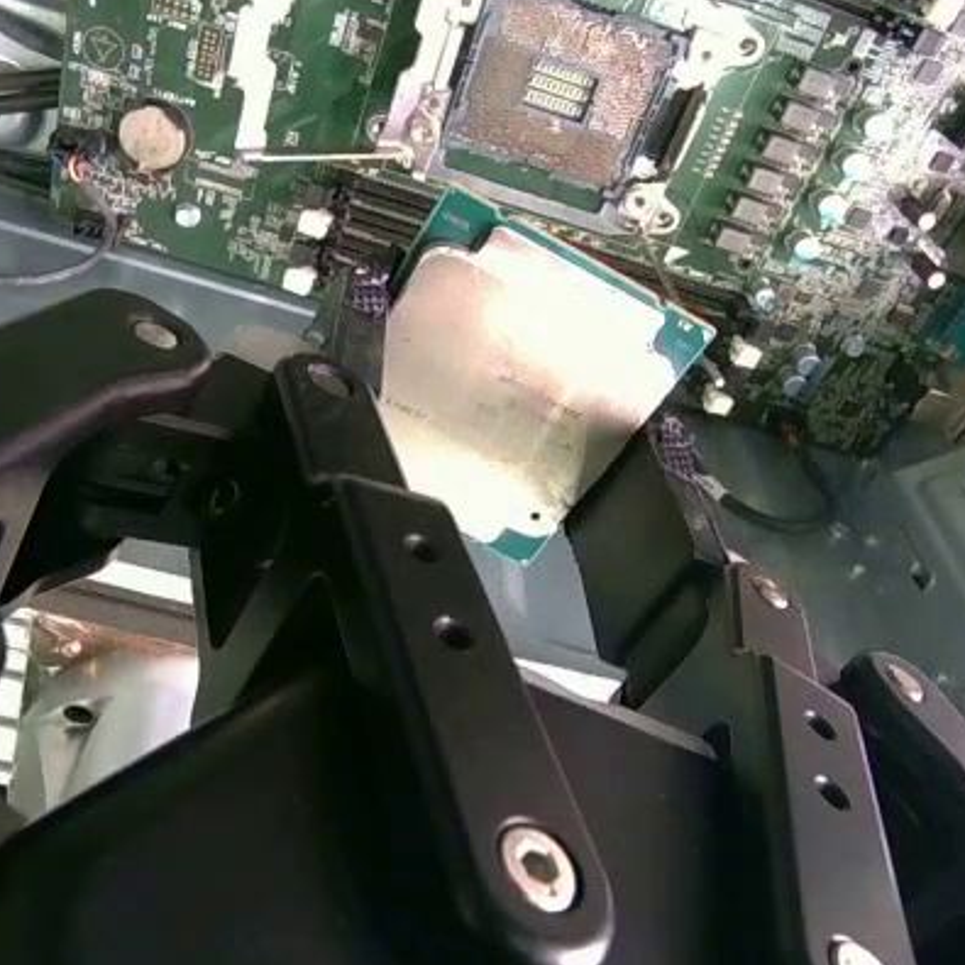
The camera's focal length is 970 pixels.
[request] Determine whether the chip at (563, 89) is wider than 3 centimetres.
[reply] Yes.
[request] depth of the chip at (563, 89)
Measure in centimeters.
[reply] 28.4 centimetres.
